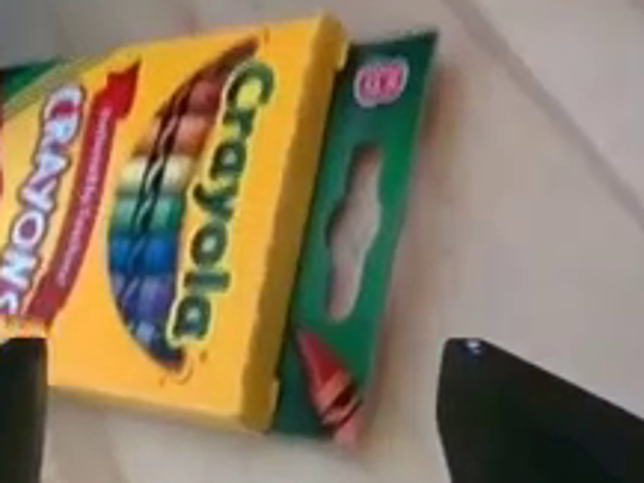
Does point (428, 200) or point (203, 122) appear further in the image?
point (203, 122)

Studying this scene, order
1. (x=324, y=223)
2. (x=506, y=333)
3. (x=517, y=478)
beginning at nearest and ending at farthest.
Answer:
(x=517, y=478), (x=506, y=333), (x=324, y=223)

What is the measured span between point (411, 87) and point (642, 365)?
2.30 inches

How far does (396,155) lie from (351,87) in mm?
17

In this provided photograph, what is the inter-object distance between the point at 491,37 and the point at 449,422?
7.6 cm

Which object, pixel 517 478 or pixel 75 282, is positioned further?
pixel 75 282

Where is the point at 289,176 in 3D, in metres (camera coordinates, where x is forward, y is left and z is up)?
(0.164, 0.006, 0.011)

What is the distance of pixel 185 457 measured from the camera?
158 millimetres

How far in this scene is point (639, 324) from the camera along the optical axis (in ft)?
0.440

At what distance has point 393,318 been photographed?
151mm

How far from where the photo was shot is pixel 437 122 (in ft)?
0.525

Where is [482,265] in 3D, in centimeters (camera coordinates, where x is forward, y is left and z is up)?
(14.7, -2.3, -0.3)

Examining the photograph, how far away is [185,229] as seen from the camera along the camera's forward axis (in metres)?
0.169

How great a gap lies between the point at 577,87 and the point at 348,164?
3.7 centimetres

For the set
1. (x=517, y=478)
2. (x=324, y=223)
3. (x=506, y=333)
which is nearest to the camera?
(x=517, y=478)

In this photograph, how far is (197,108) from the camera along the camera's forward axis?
17.9 cm

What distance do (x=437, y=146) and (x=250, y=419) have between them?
0.052 m

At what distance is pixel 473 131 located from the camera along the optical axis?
0.156 meters

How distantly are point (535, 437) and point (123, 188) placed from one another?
0.111 m

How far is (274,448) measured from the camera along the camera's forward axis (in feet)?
0.495

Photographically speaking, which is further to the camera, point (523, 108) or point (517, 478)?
point (523, 108)

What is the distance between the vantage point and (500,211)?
5.87 inches

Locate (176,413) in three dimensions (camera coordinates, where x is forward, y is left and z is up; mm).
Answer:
(159, 24, -29)
